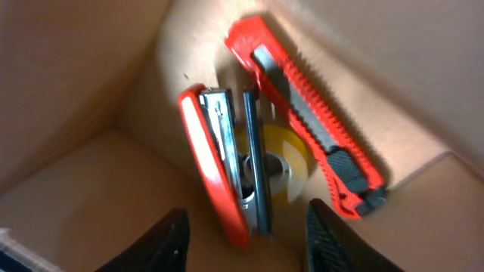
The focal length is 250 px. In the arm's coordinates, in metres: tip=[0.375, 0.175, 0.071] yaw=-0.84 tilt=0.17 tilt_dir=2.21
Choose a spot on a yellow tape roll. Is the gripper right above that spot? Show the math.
Yellow tape roll: at (286, 151)
Spot straight below the gripper: (253, 165)
Offset right in the picture ≈ 0.018 m
Offset up in the picture ≈ 0.000 m
Picture right, in the arm's axes = (cos(yaw), sin(yaw)) = (cos(-0.84), sin(-0.84)) = (0.667, -0.745)
Picture up, in the arm's axes = (-sin(yaw), cos(yaw)) = (0.745, 0.667)
Move = offset right * picture right + offset up * picture up = 0.018 * (0.667, -0.745) + 0.000 * (0.745, 0.667) = (0.012, -0.013) m
Goal = tip + move = (0.375, 0.175) + (0.012, -0.013) = (0.387, 0.162) m
Distance to move = sqrt(0.012^2 + (-0.013)^2) = 0.018 m
Lined up (within 0.02 m)? 0.018 < 0.02, so yes
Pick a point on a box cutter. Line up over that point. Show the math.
Box cutter: at (353, 177)
Spot straight below the gripper: (253, 165)
Offset right in the picture ≈ 0.061 m
Offset up in the picture ≈ -0.016 m
Picture right, in the arm's axes = (cos(yaw), sin(yaw)) = (cos(-0.84), sin(-0.84)) = (0.667, -0.745)
Picture up, in the arm's axes = (-sin(yaw), cos(yaw)) = (0.745, 0.667)
Move = offset right * picture right + offset up * picture up = 0.061 * (0.667, -0.745) + (-0.016) * (0.745, 0.667) = (0.029, -0.056) m
Goal = tip + move = (0.375, 0.175) + (0.029, -0.056) = (0.404, 0.119) m
Distance to move = sqrt(0.029^2 + (-0.056)^2) = 0.063 m
Already lined up (within 0.02 m)? 0.063 >= 0.02, so no
